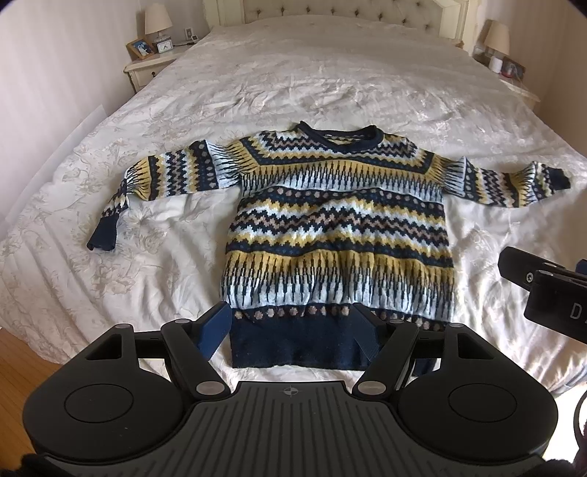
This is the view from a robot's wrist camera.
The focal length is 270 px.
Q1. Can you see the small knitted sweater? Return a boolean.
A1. true

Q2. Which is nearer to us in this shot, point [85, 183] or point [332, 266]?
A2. point [332, 266]

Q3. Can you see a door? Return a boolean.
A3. false

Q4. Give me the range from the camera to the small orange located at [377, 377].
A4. not in view

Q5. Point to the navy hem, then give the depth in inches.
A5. [297, 348], 13.0 in

